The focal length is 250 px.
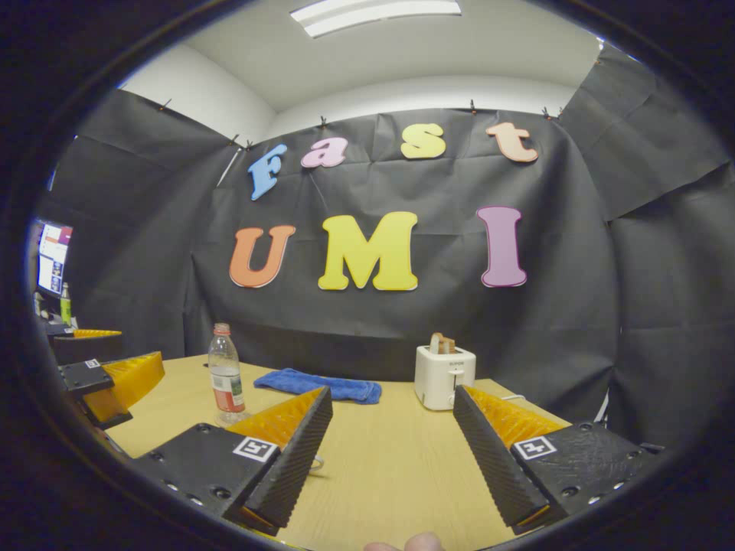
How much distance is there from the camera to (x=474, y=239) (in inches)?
28.48

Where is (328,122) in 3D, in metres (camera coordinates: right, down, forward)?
(-0.262, -1.024, 1.166)

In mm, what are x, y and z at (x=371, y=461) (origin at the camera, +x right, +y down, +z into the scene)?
(-5, 338, 284)

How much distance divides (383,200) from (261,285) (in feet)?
2.046

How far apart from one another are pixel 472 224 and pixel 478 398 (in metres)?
0.740

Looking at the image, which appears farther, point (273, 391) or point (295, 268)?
point (295, 268)

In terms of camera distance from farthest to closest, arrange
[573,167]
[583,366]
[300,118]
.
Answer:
1. [300,118]
2. [573,167]
3. [583,366]

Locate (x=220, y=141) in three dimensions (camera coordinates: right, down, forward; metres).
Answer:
(-1.025, -1.020, 1.181)

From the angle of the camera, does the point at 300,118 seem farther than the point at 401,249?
Yes

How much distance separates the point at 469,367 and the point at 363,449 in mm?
313

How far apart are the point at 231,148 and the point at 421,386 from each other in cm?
185.6

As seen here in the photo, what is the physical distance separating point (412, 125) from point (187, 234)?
4.308 ft

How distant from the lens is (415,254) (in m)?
0.793

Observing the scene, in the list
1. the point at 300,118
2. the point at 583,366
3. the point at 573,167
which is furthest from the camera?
the point at 300,118

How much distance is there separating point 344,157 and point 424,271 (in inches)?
28.83

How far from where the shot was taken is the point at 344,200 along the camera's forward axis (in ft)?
3.098

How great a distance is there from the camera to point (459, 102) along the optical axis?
111.3cm

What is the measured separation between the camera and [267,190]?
1.109m

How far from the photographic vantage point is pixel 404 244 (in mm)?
814

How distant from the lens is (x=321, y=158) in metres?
1.064

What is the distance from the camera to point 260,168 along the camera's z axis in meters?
1.183

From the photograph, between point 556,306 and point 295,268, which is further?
point 295,268

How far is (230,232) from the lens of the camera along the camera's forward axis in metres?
1.086
